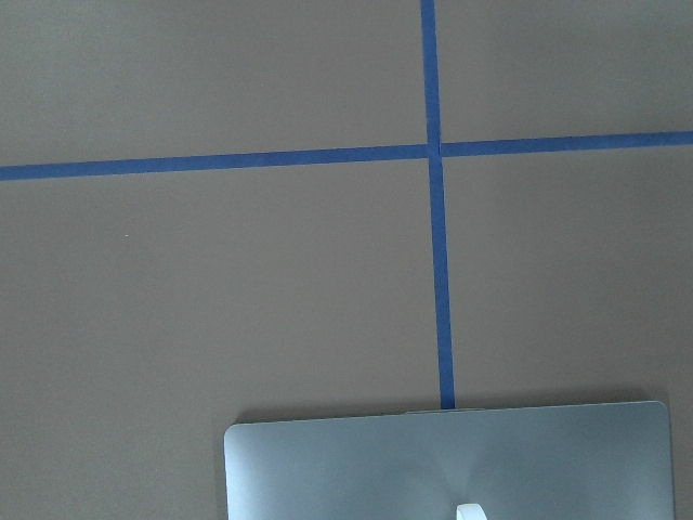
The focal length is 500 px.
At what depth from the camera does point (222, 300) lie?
0.355 m

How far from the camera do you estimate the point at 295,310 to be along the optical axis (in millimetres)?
355

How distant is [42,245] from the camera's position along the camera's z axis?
35.7cm

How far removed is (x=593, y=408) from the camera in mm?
342

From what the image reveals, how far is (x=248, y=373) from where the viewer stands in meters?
0.355

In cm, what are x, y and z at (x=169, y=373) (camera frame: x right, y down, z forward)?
(-12.5, 7.8, 35.5)

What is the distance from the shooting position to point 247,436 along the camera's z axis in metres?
0.346

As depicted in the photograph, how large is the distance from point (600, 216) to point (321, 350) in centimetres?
21.7

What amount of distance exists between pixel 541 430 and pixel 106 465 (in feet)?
0.997

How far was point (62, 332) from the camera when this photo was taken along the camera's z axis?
356 mm

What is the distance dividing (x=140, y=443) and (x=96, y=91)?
251 mm

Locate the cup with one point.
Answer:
(467,511)

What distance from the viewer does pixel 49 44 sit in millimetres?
358

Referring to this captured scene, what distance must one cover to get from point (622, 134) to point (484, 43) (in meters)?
0.116

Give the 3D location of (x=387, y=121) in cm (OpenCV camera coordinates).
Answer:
(2.8, -9.9, 35.5)
